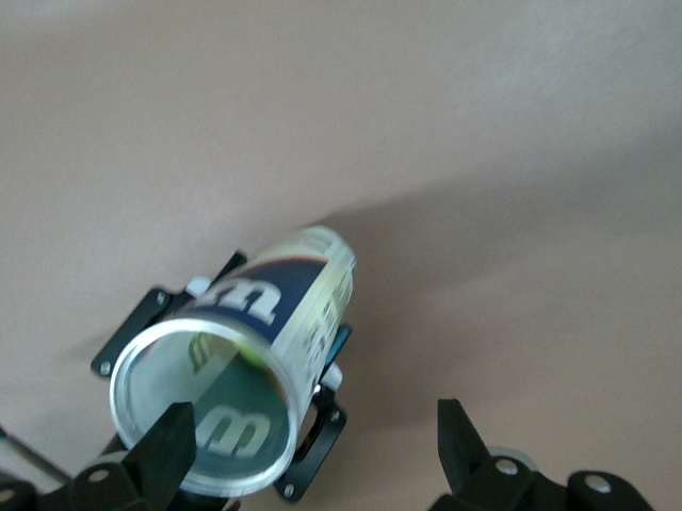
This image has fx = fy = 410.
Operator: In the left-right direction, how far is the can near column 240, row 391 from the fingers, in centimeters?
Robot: 3.4cm left
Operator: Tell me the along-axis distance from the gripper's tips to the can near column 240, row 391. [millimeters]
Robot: approx. 16mm
